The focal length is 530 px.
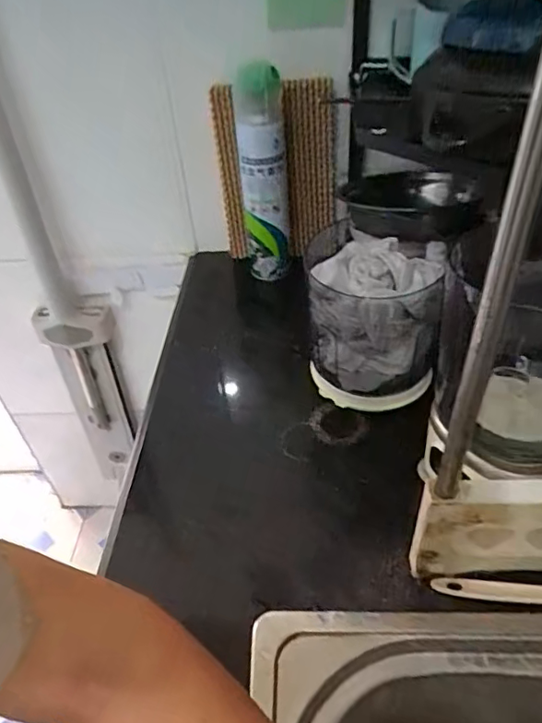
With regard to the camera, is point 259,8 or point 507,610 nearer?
point 507,610

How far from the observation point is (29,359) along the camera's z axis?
1.047 meters

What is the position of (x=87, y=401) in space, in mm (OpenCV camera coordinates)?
(-370, 81, 1071)

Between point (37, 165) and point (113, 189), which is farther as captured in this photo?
point (113, 189)

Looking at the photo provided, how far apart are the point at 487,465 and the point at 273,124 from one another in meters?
0.475

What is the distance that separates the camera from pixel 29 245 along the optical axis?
837 mm

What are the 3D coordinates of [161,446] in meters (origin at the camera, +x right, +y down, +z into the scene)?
(-0.236, 0.184, 1.150)

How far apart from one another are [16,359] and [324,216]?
0.674 metres

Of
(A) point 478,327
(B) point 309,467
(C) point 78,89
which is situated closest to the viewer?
(A) point 478,327

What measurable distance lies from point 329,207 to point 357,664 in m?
0.582

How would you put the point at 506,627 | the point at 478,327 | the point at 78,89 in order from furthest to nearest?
the point at 78,89 → the point at 506,627 → the point at 478,327

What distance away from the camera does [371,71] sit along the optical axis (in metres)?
0.635

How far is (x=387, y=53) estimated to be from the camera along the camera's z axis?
618 millimetres

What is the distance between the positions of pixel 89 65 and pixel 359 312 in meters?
0.597

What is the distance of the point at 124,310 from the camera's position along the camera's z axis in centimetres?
96.3

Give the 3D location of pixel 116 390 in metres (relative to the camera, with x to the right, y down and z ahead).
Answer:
(-0.316, 0.059, 1.089)

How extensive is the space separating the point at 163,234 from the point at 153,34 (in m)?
0.286

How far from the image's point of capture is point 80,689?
0.265m

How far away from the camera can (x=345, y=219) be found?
2.436 feet

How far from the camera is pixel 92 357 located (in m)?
1.000

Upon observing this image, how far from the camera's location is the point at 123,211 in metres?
0.889

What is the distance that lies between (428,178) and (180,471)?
760mm
